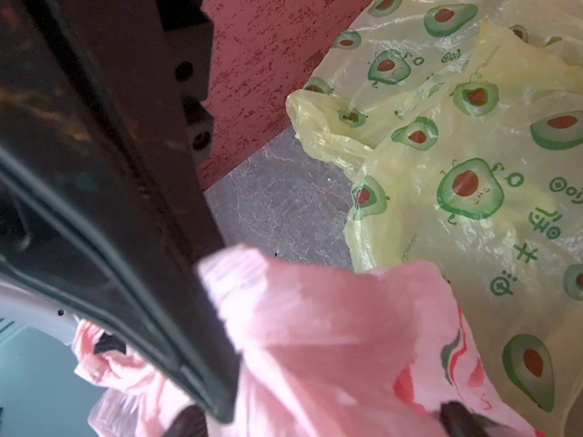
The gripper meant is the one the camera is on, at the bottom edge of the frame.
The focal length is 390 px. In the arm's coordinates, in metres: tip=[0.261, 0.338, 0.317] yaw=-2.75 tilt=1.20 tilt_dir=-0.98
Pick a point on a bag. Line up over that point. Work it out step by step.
Bag: at (541, 164)
Going straight down, the gripper lands at: (318, 430)
Error right in the image: about 0.117 m
Error up in the image: about 0.250 m
Image right, in the arm's axes = (cos(yaw), sin(yaw)) = (cos(-2.75), sin(-2.75)) = (-0.924, -0.382)
Image up, in the arm's axes = (-sin(yaw), cos(yaw)) = (0.382, -0.924)
Move = error right * image right + error up * image up = 0.117 * (-0.924, -0.382) + 0.250 * (0.382, -0.924) = (-0.013, -0.276) m
Goal = tip + move = (0.261, 0.338) + (-0.013, -0.276) = (0.248, 0.062) m
Distance to move = sqrt((-0.013)^2 + (-0.276)^2) = 0.276 m
Lined up before moving (within 0.02 m)? 0.276 >= 0.02, so no
